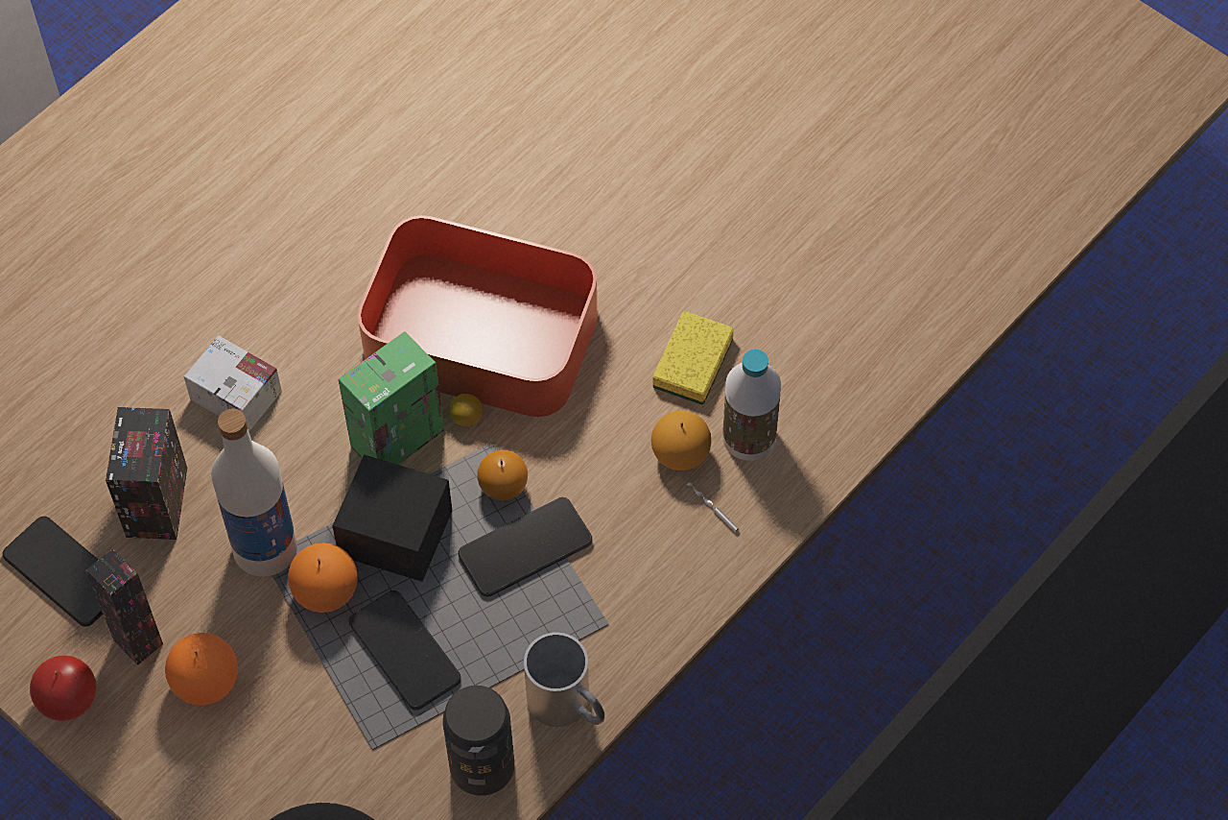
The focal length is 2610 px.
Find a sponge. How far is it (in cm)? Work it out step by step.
Pixel: (693, 357)
Edge pixels: (667, 346), (719, 369)
Size in pixels = √((719 - 667)² + (369 - 346)²) = 57 px
Actual size ≈ 7.0 cm
Distance from the camera = focal length · actual size / size in pixels = 2610 · 7.0 / 57 = 320.5 cm
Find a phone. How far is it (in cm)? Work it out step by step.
Pixel: (56, 567)
Edge pixels: (43, 593), (83, 546)
Size in pixels = √((83 - 43)² + (593 - 546)²) = 62 px
Actual size ≈ 7.2 cm
Distance from the camera = focal length · actual size / size in pixels = 2610 · 7.2 / 62 = 303.1 cm
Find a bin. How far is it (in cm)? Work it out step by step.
Pixel: (484, 311)
Edge pixels: (368, 285), (588, 344)
Size in pixels = √((588 - 368)² + (344 - 285)²) = 228 px
Actual size ≈ 28.0 cm
Distance from the camera = focal length · actual size / size in pixels = 2610 · 28.0 / 228 = 320.5 cm
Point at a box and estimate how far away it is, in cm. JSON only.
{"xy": [125, 606], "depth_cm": 289.6}
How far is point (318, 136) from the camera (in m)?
3.389
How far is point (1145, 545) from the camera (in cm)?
295.0
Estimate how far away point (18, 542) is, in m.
3.085
